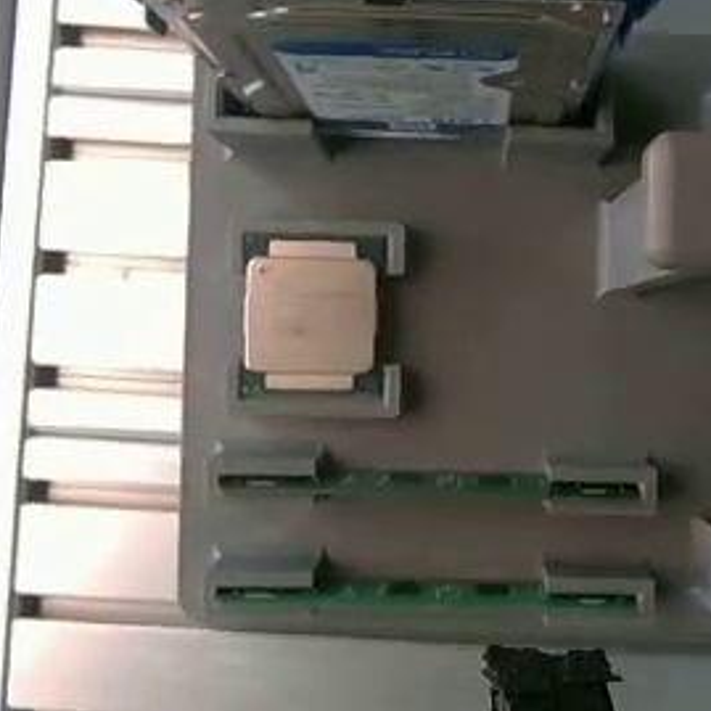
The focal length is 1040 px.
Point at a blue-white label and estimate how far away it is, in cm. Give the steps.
Position in the image: (408, 88)
Endpoints: (293, 83), (507, 91)
Apparent size = √((507 − 293)² + (91 − 83)²) = 214 px
Actual size ≈ 5.8 cm
Depth = focal length × actual size / apparent size = 1040 × 5.8 / 214 = 28.2 cm
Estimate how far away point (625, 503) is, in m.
0.336
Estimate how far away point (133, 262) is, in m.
0.364
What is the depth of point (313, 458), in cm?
33.7
